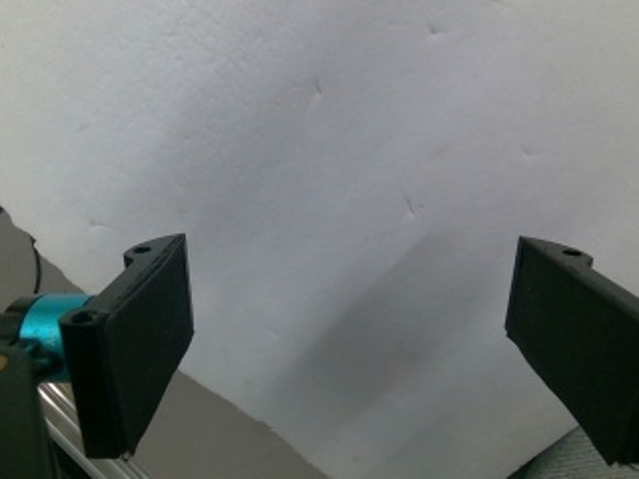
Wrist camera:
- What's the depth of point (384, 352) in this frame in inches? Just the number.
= 6.9
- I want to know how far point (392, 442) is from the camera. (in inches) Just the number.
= 7.2
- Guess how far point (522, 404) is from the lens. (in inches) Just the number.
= 6.9
